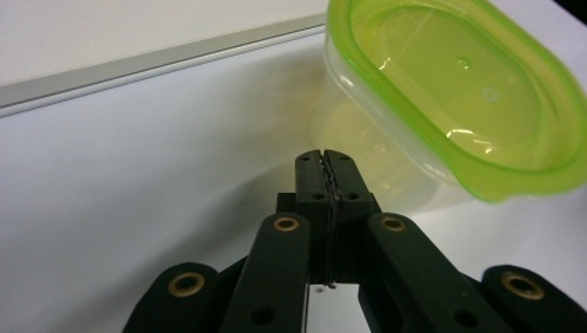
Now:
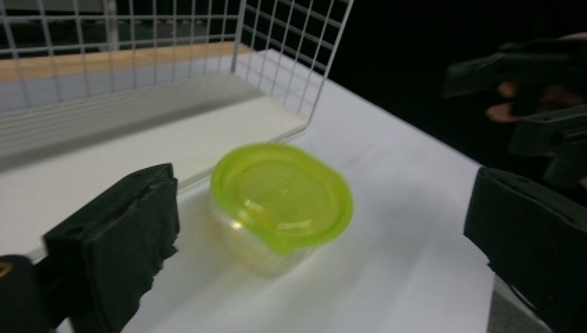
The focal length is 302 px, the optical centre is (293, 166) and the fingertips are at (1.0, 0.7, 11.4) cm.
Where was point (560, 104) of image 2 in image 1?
out of view
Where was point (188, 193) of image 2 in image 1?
[260, 55]
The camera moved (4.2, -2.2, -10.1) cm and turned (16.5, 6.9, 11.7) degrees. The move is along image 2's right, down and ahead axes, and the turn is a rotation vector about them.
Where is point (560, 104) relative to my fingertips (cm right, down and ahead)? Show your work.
In image 1: out of view, so can't triangulate
Depth by eye ≈ 23.2 cm
Right of the camera ≈ 20.7 cm
Down from the camera ≈ -4.8 cm
Offset = (right, down, depth) − fingertips = (20.7, -4.8, 23.2) − (1.0, 0.7, 11.4) = (19.7, -5.5, 11.8) cm
Would the fingertips close on that exact spot? no
